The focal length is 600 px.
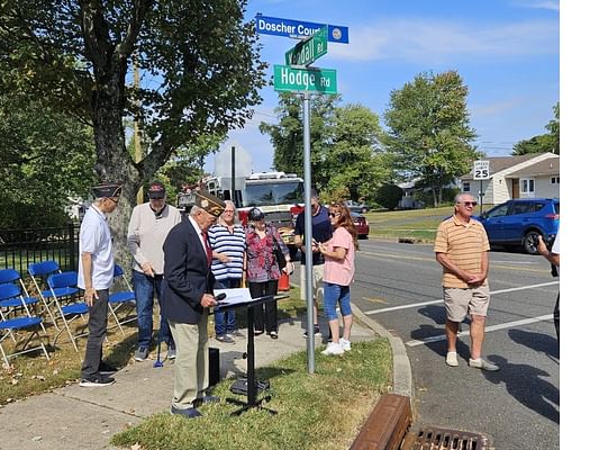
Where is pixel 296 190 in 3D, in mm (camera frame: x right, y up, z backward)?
(-117, 1154, -20254)

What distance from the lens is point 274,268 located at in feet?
26.2

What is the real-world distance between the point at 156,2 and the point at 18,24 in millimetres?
2106

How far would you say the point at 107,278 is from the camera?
5766 mm

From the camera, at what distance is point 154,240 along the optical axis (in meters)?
6.55

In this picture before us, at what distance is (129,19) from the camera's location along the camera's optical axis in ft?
31.2

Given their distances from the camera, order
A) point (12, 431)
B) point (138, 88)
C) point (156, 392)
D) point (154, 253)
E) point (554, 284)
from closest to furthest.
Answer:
1. point (12, 431)
2. point (156, 392)
3. point (154, 253)
4. point (138, 88)
5. point (554, 284)

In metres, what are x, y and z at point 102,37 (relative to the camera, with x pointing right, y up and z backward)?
(-3.17, 3.02, -9.50)

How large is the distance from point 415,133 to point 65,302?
55.4 meters

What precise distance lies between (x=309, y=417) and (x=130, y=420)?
1.41 m

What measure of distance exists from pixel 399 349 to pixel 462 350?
757 mm

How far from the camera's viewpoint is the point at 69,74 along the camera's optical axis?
8673 mm

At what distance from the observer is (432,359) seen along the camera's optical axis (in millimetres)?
7039

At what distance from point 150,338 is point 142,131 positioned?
5.57 m

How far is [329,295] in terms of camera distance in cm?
674

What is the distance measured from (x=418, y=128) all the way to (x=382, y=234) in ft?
118

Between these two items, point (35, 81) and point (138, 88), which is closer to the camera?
point (35, 81)

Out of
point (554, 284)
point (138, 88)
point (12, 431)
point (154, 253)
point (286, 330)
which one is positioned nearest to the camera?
point (12, 431)

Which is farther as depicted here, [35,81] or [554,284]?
[554,284]

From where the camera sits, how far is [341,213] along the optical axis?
22.6 ft

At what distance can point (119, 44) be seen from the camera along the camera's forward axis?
9.55 meters

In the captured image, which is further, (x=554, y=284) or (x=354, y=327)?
(x=554, y=284)

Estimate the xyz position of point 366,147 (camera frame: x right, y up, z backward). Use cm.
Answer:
(690, 791, -6226)
